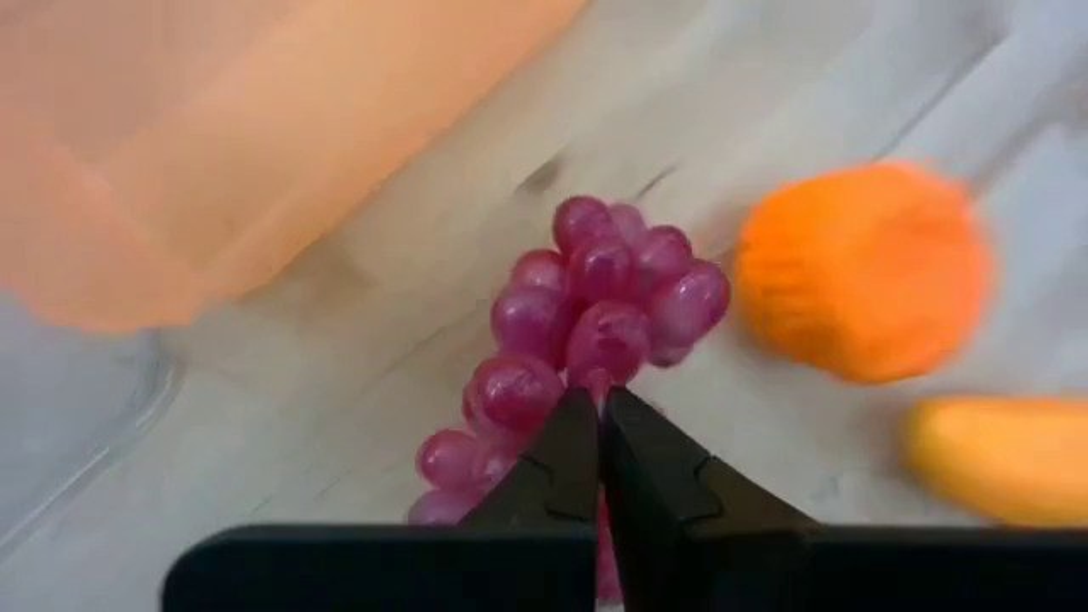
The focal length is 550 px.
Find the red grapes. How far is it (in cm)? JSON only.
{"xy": [578, 332], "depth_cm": 11.7}
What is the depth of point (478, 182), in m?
0.195
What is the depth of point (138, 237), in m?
0.172
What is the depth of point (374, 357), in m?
0.188
